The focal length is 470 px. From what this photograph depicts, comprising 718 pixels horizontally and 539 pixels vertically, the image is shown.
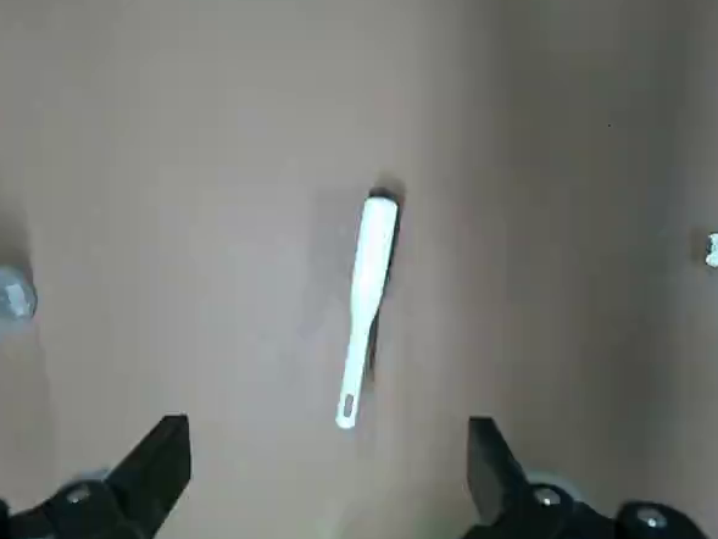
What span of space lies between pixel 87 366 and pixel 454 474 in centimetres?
53.3

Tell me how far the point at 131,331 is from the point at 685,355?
73.8 cm

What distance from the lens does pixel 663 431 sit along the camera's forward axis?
636 mm

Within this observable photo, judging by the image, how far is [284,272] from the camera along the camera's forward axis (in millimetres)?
614

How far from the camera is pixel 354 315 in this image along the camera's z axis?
23.61 inches

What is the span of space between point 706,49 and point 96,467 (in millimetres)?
962

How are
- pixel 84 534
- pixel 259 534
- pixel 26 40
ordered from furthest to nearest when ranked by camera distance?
pixel 259 534
pixel 26 40
pixel 84 534

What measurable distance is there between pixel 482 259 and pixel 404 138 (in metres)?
0.179

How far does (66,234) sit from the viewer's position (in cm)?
61.5

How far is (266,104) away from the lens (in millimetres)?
575

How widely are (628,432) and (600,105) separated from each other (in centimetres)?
43.1

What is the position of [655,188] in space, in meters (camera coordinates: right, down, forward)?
(0.363, -0.099, 0.577)

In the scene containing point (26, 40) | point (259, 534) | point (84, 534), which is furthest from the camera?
point (259, 534)

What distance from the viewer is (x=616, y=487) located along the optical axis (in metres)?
0.654

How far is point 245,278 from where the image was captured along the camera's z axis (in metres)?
0.618

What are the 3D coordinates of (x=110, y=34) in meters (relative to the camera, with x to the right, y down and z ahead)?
(-0.301, -0.284, 0.567)

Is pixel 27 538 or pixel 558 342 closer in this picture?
pixel 27 538

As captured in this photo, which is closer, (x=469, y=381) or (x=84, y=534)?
(x=84, y=534)

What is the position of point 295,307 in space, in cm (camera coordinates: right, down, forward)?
(-8.3, 5.0, 62.2)

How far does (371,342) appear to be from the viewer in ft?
2.060

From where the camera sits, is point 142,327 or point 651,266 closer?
point 651,266

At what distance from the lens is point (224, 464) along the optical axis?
669mm

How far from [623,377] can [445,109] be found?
16.57 inches
